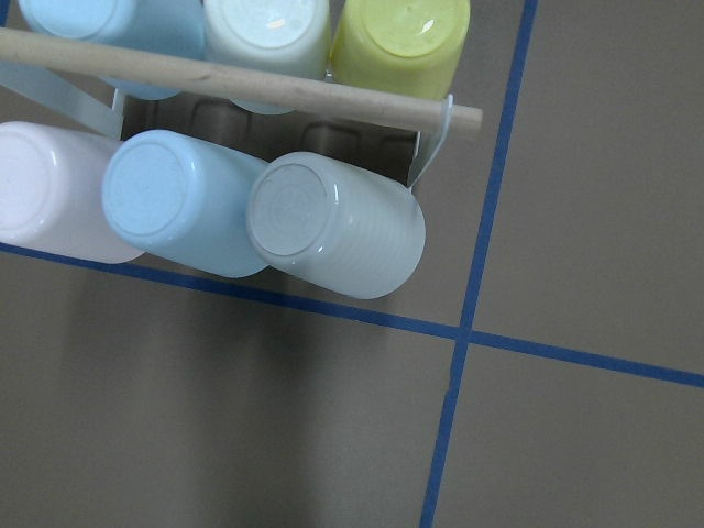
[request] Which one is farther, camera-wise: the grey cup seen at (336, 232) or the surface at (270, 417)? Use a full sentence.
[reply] Between the grey cup seen at (336, 232) and the surface at (270, 417), the object deeper in the scene is the surface at (270, 417).
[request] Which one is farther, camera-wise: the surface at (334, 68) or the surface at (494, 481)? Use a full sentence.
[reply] Between the surface at (334, 68) and the surface at (494, 481), the object deeper in the scene is the surface at (494, 481).
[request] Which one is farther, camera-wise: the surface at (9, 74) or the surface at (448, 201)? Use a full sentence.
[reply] Between the surface at (9, 74) and the surface at (448, 201), the object deeper in the scene is the surface at (448, 201).
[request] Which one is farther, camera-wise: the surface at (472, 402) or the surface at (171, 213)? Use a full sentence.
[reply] Between the surface at (472, 402) and the surface at (171, 213), the object deeper in the scene is the surface at (472, 402).
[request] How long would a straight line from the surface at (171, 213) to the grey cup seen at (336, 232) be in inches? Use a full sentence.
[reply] The distance from the surface at (171, 213) to the grey cup seen at (336, 232) is 2.9 inches.
